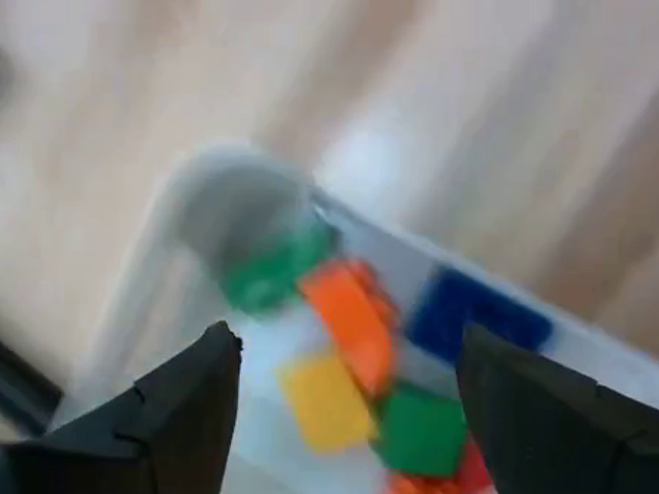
Q1. Quick check: width of the green block located at (423, 423), in cm?
A1. 3.2

